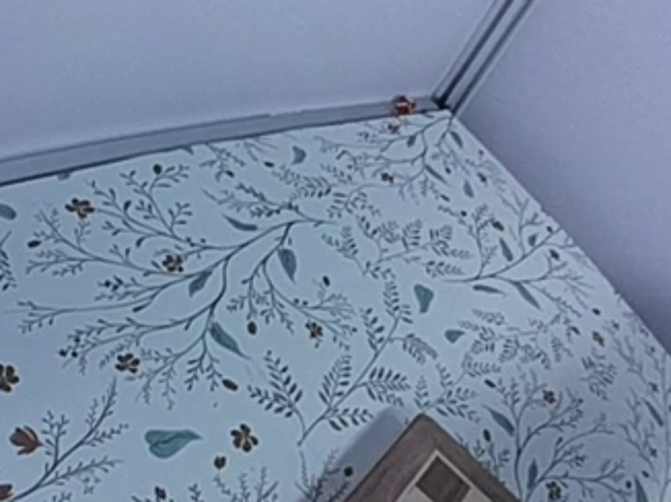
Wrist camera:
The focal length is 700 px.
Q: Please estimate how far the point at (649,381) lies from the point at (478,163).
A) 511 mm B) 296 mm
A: B) 296 mm
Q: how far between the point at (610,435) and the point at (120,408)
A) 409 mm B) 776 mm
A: A) 409 mm
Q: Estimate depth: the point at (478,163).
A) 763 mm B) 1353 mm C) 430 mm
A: A) 763 mm
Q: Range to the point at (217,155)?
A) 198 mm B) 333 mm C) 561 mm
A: C) 561 mm
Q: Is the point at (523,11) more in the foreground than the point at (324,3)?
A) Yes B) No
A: B) No
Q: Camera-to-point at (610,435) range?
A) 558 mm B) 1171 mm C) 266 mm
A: A) 558 mm
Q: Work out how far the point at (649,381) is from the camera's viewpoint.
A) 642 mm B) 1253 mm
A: A) 642 mm
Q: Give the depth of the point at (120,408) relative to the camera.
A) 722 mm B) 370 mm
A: B) 370 mm
